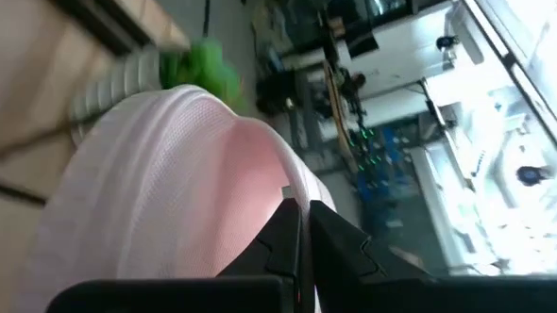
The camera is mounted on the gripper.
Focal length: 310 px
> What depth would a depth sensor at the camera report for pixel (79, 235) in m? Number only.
0.08
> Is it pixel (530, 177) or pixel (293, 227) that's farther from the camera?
pixel (530, 177)
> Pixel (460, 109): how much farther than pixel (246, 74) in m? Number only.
0.84
